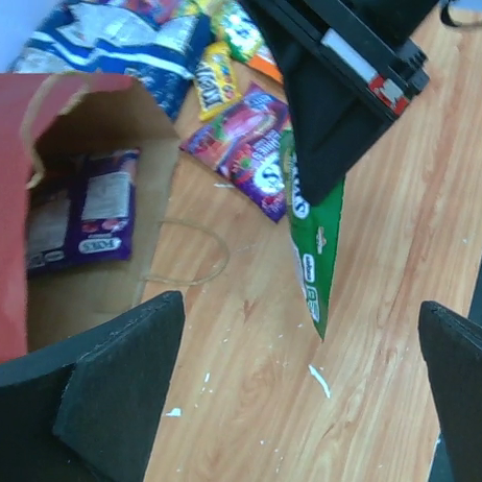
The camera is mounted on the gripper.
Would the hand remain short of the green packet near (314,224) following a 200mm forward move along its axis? No.
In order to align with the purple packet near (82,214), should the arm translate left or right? Left.
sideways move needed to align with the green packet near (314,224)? Right: 7mm.
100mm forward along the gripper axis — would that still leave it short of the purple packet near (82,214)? Yes.
